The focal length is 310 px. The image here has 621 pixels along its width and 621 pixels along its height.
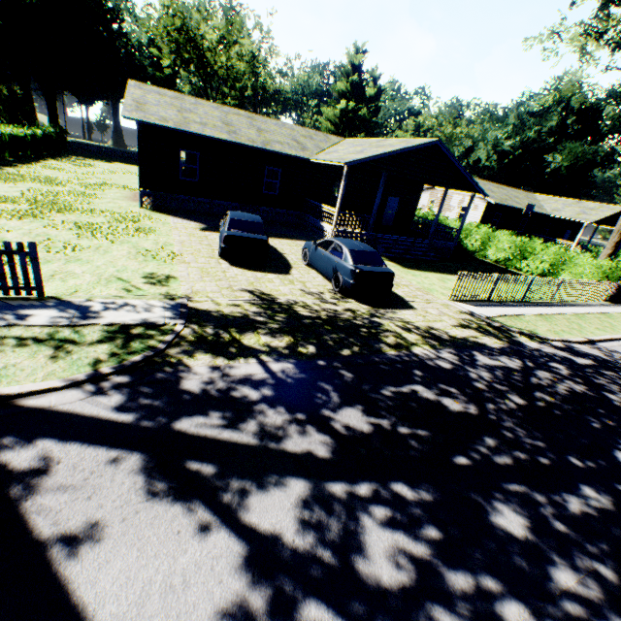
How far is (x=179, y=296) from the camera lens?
28.1 feet

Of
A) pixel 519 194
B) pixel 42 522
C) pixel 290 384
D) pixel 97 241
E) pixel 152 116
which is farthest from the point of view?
pixel 519 194

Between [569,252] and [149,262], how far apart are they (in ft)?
79.9

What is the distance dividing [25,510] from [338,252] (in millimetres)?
10027

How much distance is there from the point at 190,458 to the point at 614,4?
3115 cm

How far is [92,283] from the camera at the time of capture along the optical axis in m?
8.27

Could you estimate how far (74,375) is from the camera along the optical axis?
16.4 feet

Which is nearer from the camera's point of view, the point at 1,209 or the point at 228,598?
the point at 228,598

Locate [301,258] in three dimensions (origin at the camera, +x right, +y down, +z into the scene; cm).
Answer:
(-43, -245, 1465)

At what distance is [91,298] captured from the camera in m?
7.35

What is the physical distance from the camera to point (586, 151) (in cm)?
4303

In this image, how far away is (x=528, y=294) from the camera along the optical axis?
1495 cm

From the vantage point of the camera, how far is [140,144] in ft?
54.6

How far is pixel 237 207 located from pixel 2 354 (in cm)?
1676

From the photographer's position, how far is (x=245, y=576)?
309 cm

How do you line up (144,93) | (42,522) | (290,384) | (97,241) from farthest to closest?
(144,93), (97,241), (290,384), (42,522)

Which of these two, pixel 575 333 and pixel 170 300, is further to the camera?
pixel 575 333

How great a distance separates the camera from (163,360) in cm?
589

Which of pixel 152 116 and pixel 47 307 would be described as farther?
pixel 152 116

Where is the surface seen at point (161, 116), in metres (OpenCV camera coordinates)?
(-7.85, -10.21, 16.38)

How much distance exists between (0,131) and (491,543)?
125ft

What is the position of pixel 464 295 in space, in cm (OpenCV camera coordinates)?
(647, -63, 1306)

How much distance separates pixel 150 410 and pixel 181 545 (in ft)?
6.85
